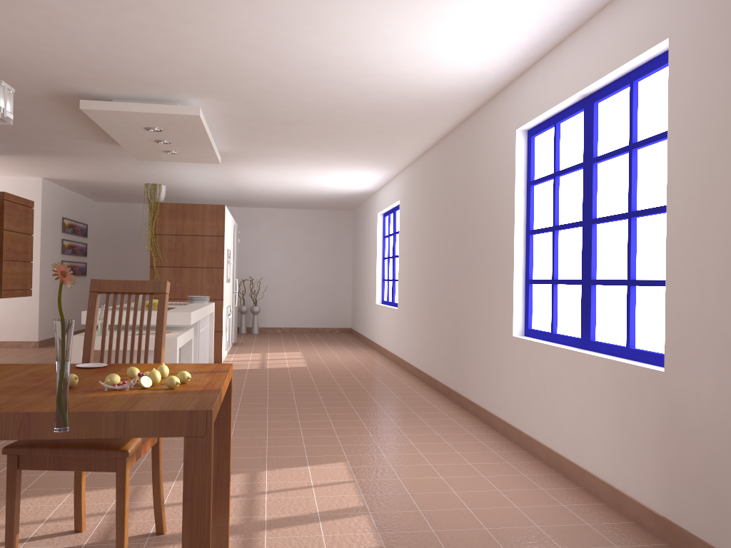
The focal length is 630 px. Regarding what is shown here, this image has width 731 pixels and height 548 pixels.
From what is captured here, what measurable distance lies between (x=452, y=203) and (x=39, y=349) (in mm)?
6522

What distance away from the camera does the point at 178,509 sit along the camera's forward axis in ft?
9.59

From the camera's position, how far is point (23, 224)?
7.68m

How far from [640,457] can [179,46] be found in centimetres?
343

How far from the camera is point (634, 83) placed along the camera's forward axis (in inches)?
123

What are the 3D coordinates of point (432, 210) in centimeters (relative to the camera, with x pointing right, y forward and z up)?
(70, 664, 66)

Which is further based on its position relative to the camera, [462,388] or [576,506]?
[462,388]

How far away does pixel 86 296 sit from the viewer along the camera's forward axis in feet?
38.2

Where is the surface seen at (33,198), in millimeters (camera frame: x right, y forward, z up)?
(-4860, 9259, 1112)

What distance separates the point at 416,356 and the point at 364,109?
3.08 meters

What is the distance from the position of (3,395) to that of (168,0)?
90.6 inches

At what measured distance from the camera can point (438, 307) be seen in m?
6.31

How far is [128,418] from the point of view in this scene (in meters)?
1.58

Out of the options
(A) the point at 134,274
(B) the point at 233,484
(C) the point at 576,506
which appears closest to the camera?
(C) the point at 576,506

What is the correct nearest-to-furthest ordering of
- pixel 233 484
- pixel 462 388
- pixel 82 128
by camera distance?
pixel 233 484
pixel 462 388
pixel 82 128

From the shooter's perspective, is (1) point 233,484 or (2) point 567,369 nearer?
(1) point 233,484

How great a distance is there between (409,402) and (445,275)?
50.5 inches

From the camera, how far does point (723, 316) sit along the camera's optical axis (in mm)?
2354

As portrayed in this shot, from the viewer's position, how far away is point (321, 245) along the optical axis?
12.9m

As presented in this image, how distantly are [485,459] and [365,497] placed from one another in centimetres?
103

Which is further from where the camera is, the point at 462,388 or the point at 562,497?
the point at 462,388

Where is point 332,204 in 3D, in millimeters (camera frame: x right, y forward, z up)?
(-625, 11920, 1311)

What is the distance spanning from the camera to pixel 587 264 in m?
3.55
